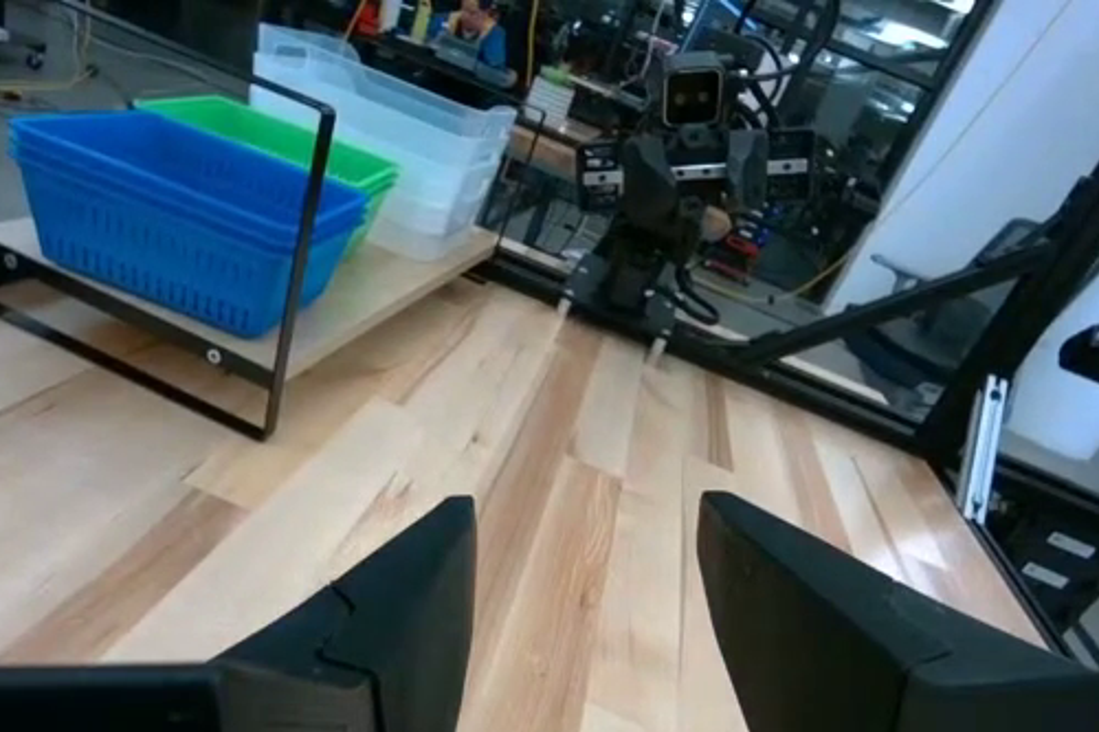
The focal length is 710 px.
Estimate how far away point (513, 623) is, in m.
0.337
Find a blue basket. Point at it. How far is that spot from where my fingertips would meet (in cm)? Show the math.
Where the fingertips would meet: at (587, 527), depth ~ 11.0 cm
Blue basket: at (165, 205), depth ~ 34.8 cm
Forward = object depth - fingertip depth = 34.8 - 11.0 = 23.8 cm
Right of the fingertips ~ -18.5 cm
Down from the fingertips ~ -11.6 cm
Total distance = sqrt(forward**2 + right**2 + down**2) = sqrt(23.8**2 + (-18.5)**2 + (-11.6)**2) = 32.3 cm
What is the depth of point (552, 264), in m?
0.835
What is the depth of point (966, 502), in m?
0.674
